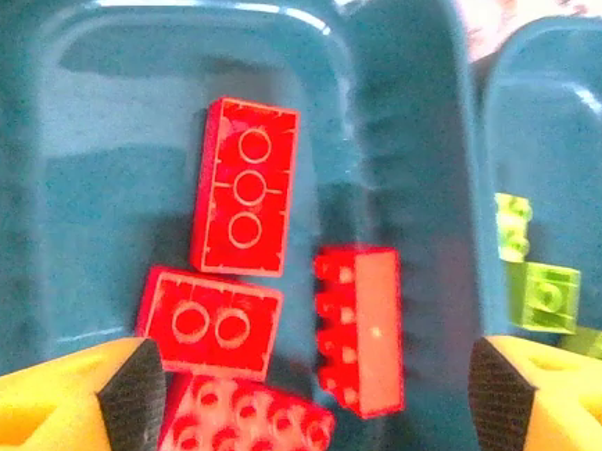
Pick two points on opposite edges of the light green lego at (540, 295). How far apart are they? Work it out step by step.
Actual size ≈ 3.3 cm
Edge pixels: (537, 331), (543, 263)
Size in the image = √((543 - 537)² + (331 - 263)²) = 68 px
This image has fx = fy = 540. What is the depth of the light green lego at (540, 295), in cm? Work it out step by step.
Depth = focal length · actual size / size in the image = 540 · 3.3 / 68 = 26.2 cm
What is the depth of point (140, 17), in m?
0.206
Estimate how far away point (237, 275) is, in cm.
21.4
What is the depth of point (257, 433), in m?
0.201
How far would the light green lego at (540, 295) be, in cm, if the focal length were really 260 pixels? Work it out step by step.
Depth = focal length · actual size / size in the image = 260 · 3.3 / 68 = 12.6 cm
